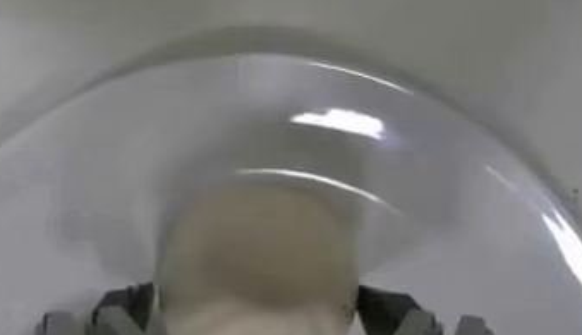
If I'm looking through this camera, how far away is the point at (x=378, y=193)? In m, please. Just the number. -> 0.252
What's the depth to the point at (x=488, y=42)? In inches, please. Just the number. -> 11.2
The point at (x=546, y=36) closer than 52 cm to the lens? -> yep
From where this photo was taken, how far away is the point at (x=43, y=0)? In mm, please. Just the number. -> 245
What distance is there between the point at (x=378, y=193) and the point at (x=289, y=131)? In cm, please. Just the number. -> 4.8
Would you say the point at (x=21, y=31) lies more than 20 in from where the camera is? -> nope
